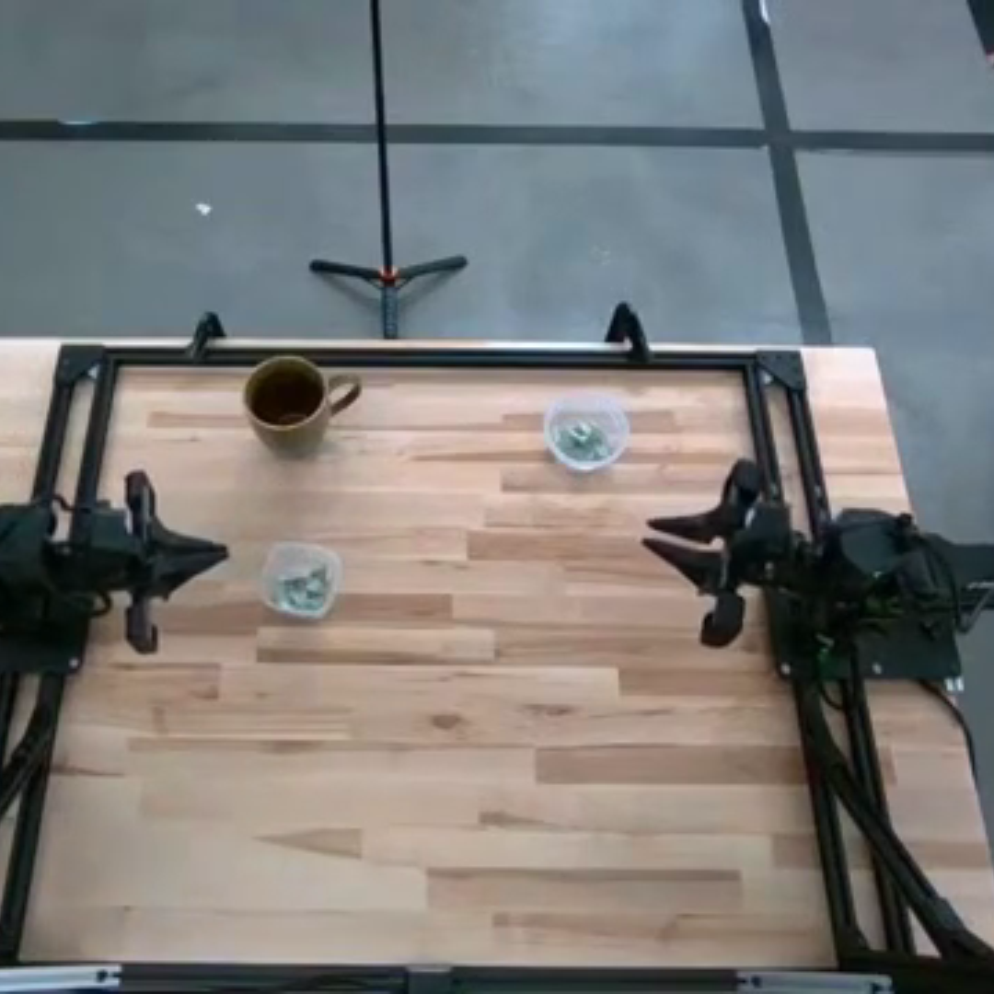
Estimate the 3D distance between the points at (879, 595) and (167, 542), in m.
0.702
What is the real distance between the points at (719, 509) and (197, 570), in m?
0.524
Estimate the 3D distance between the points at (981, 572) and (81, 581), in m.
0.869
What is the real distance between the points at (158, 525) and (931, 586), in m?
0.748
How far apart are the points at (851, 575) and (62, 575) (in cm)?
73.8
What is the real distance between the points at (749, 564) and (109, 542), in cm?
60.2
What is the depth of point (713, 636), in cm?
83.9
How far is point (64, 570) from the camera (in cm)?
85.2
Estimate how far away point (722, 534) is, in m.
0.888
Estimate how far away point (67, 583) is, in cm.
85.5
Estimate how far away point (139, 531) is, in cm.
89.8
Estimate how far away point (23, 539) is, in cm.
78.3
